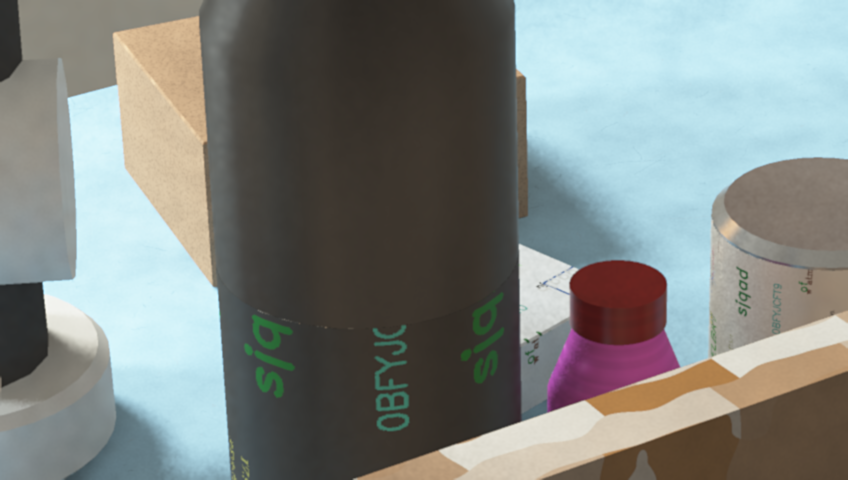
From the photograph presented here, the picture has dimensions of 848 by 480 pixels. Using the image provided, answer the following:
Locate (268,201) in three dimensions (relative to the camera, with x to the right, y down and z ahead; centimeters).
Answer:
(-4.3, -1.1, 80.8)

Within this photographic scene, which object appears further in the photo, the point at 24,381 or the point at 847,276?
the point at 24,381

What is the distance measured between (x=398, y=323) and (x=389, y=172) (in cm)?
4.7

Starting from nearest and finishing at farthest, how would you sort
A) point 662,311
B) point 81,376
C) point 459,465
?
point 459,465 → point 662,311 → point 81,376

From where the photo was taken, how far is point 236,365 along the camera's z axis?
84.9 centimetres

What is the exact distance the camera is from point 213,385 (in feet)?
3.584

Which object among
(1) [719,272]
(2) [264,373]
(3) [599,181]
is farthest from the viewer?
(3) [599,181]

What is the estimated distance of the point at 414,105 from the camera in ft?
2.587

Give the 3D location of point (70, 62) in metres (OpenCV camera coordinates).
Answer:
(-0.205, -0.103, 1.714)

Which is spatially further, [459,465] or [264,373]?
[264,373]

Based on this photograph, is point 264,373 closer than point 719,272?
Yes

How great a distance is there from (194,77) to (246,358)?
352 mm

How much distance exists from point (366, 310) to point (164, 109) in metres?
0.370

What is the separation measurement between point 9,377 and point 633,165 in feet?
1.061

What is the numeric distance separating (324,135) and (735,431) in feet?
0.710

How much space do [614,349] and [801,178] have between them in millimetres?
125

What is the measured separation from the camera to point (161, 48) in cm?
120.3

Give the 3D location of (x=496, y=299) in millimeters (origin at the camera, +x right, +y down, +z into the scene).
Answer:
(21, 17, 837)

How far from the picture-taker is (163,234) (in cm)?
119.7

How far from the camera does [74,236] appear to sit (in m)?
1.035

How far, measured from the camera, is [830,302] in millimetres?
947

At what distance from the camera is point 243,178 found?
811 mm

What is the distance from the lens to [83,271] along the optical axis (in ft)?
3.844
